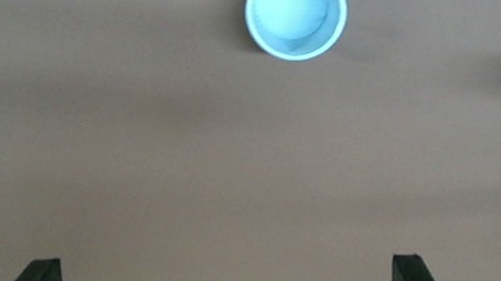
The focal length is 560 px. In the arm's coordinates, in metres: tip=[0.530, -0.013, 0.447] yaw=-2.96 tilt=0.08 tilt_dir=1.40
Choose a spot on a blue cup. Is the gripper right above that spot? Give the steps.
Blue cup: pixel (296, 10)
Where the gripper would land: (262, 38)
Offset right in the picture ≈ 0.037 m
Offset up in the picture ≈ 0.031 m
Picture right, in the arm's axes = (cos(yaw), sin(yaw)) = (cos(-2.96), sin(-2.96)) = (-0.984, -0.181)
Picture up, in the arm's axes = (-sin(yaw), cos(yaw)) = (0.181, -0.984)
Move = offset right × picture right + offset up × picture up = 0.037 × (-0.984, -0.181) + 0.031 × (0.181, -0.984) = (-0.031, -0.037) m
Target = tip + move = (0.530, -0.013) + (-0.031, -0.037) = (0.499, -0.050) m
Length of the move = √((-0.031)² + (-0.037)²) = 0.048 m
Lined up (within 0.02 m)? 0.048 ≥ 0.02, so no
